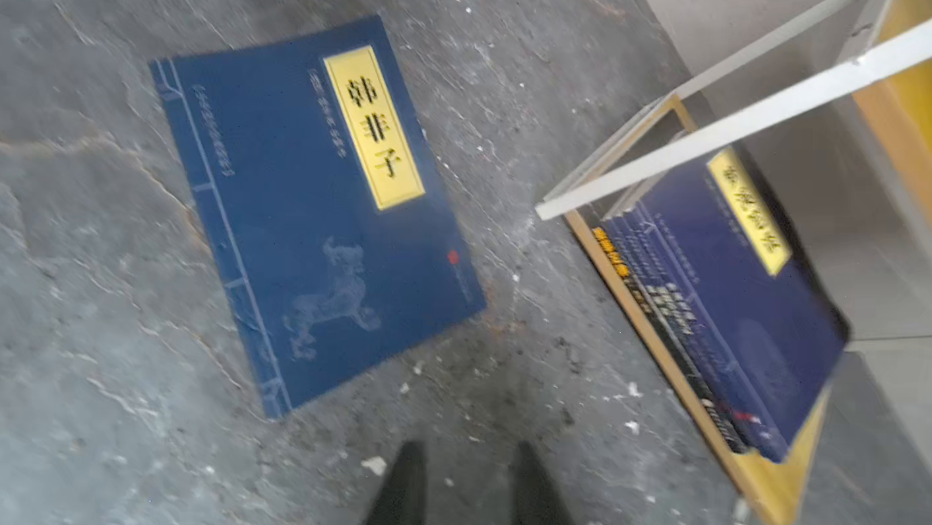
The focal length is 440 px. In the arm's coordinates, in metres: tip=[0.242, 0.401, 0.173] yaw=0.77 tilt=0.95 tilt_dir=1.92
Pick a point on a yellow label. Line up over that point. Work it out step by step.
Yellow label: at (384, 153)
Where the gripper would land: (301, 425)
Gap right in the picture ≈ 0.025 m
Gap up in the picture ≈ 0.141 m
Picture right, in the arm's axes = (cos(yaw), sin(yaw)) = (cos(0.77), sin(0.77)) = (0.718, 0.696)
Picture up, in the arm's axes = (-sin(yaw), cos(yaw)) = (-0.696, 0.718)
Move = gap right × picture right + gap up × picture up = 0.025 × (0.718, 0.696) + 0.141 × (-0.696, 0.718) = (-0.080, 0.119) m
New position = tip + move = (0.242, 0.401) + (-0.080, 0.119) = (0.162, 0.520) m
Distance to move = √((-0.080)² + 0.119²) = 0.143 m
Lined up before moving (within 0.02 m)? 0.143 ≥ 0.02, so no
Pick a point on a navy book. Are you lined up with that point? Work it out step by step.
Navy book: at (340, 249)
Where the gripper would land: (301, 425)
Gap right in the picture ≈ 0.007 m
Gap up in the picture ≈ 0.084 m
Picture right, in the arm's axes = (cos(yaw), sin(yaw)) = (cos(0.77), sin(0.77)) = (0.718, 0.696)
Picture up, in the arm's axes = (-sin(yaw), cos(yaw)) = (-0.696, 0.718)
Move = gap right × picture right + gap up × picture up = 0.007 × (0.718, 0.696) + 0.084 × (-0.696, 0.718) = (-0.053, 0.065) m
New position = tip + move = (0.242, 0.401) + (-0.053, 0.065) = (0.189, 0.466) m
Distance to move = √((-0.053)² + 0.065²) = 0.084 m
Lined up (within 0.02 m)? 0.084 ≥ 0.02, so no
